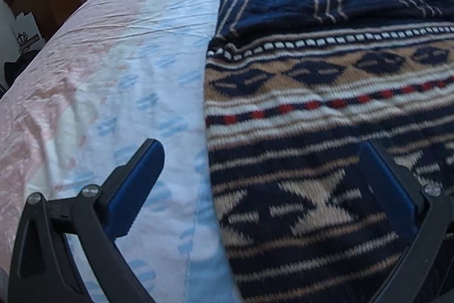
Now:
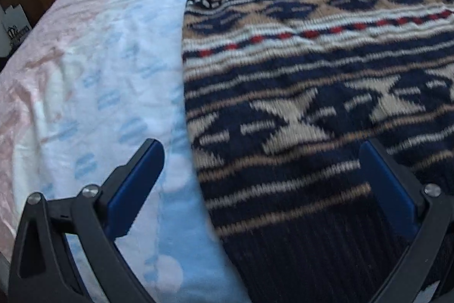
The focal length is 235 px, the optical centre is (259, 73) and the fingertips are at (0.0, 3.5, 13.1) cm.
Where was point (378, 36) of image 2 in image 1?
[403, 106]
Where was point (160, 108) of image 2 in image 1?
[183, 174]
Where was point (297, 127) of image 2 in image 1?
[325, 210]
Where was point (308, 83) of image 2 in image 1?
[336, 163]
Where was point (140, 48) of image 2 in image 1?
[158, 99]
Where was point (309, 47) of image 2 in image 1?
[336, 120]
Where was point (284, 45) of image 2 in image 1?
[312, 117]
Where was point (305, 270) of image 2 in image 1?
out of view
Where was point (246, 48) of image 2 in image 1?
[274, 118]
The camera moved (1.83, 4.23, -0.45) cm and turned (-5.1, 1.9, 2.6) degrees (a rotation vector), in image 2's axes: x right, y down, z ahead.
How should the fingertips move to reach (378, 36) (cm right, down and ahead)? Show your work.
In image 1: (403, 106)
Lens distortion: too large to triangulate
Depth ≈ 19.8 cm
Right of the camera ≈ 11.1 cm
Down from the camera ≈ -3.5 cm
Offset = (right, down, depth) - fingertips = (11.1, -3.5, 19.8) - (0.0, 3.5, 13.1) = (11.1, -7.0, 6.7) cm
If I closed now, would that point be between the fingertips? no
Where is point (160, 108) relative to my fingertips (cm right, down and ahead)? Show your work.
In image 1: (183, 174)
Lens distortion: too large to triangulate
Depth ≈ 18.5 cm
Right of the camera ≈ -8.3 cm
Down from the camera ≈ 3.0 cm
Offset = (right, down, depth) - fingertips = (-8.3, 3.0, 18.5) - (0.0, 3.5, 13.1) = (-8.3, -0.5, 5.4) cm
If I closed now, would that point be between the fingertips? no
